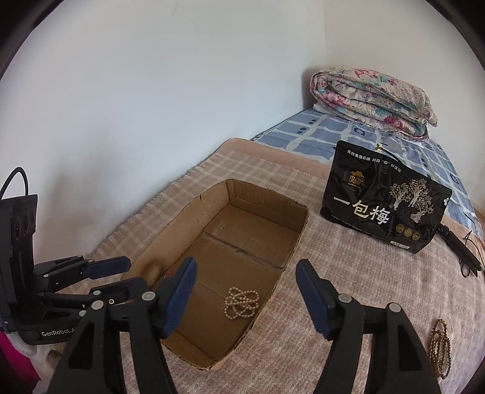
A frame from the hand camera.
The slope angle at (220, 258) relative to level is 4 deg.
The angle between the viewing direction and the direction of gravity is 49 deg.
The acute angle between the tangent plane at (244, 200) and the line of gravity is 11 deg.
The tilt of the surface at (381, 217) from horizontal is 70 deg.
